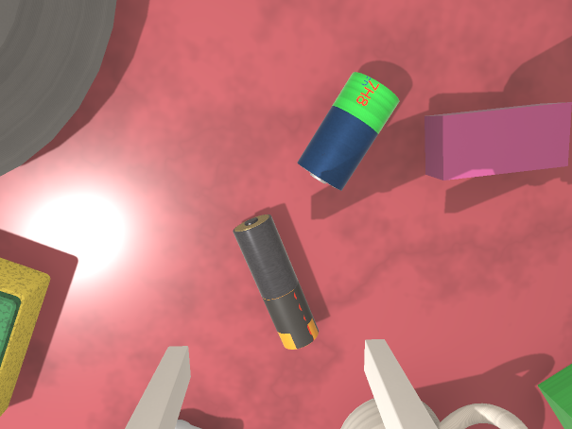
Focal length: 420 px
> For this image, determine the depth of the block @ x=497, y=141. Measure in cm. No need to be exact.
20 centimeters.
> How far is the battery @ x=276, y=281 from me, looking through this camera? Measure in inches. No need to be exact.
8 inches.
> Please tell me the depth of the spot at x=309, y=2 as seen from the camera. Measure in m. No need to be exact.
0.20 meters.
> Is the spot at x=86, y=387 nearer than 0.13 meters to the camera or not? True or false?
False.
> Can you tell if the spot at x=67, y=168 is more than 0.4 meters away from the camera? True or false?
False.
